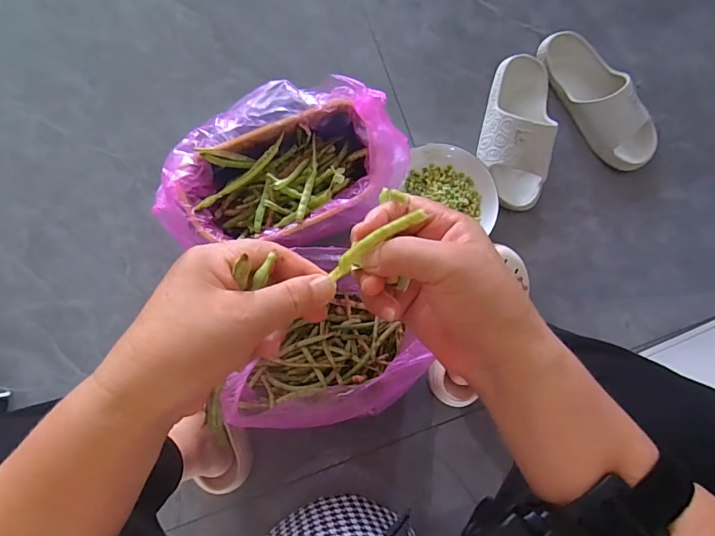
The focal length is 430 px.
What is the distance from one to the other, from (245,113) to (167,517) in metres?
0.572

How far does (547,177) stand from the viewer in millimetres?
725

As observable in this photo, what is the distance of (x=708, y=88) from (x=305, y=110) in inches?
29.93

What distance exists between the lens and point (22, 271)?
0.664 m

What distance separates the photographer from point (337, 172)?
0.554 m

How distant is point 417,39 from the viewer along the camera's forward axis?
0.749 metres

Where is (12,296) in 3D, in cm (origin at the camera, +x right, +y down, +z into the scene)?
(-52.8, 4.3, 66.0)

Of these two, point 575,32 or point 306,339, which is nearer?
point 306,339

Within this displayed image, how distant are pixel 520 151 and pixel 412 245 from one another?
0.554 meters

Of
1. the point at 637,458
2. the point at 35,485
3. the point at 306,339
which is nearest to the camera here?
the point at 35,485

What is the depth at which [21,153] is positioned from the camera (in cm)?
67.4

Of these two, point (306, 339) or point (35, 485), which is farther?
point (306, 339)

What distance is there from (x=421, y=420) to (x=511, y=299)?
0.502 metres

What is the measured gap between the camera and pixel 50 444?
18.3cm

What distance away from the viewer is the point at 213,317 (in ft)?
0.652

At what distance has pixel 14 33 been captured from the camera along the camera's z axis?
27.03 inches

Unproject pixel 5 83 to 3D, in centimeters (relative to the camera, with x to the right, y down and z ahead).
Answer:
(-55.3, -29.0, 67.9)

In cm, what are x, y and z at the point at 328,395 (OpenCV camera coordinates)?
(-3.5, 15.3, 52.0)

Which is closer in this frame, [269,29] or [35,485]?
[35,485]

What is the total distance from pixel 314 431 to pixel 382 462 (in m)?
0.117

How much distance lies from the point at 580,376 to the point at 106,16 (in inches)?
33.55

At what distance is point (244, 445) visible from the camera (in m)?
0.620

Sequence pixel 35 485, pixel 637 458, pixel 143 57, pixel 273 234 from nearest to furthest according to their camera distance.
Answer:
1. pixel 35 485
2. pixel 637 458
3. pixel 273 234
4. pixel 143 57
